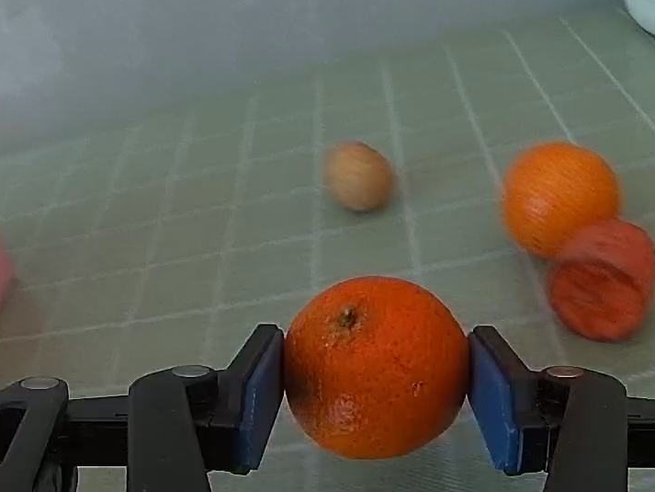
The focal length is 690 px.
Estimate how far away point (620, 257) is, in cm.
17.5
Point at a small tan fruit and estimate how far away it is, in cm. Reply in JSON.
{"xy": [359, 177], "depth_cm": 26.1}
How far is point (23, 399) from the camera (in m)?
0.085
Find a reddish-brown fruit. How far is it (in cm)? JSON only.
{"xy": [375, 356], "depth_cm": 12.2}
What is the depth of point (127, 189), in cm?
33.0
